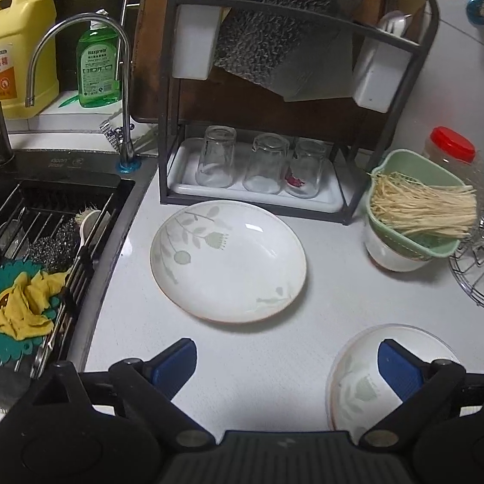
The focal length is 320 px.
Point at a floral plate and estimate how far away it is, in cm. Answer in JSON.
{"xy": [227, 261], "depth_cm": 40.0}
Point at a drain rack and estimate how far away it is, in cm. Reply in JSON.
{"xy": [35, 209], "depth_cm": 45.9}
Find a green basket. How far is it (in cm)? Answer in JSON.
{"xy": [420, 246], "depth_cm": 37.6}
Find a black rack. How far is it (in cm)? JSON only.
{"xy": [170, 197], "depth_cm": 43.5}
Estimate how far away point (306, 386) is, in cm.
32.9
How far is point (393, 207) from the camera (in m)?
0.402
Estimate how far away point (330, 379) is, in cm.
29.8
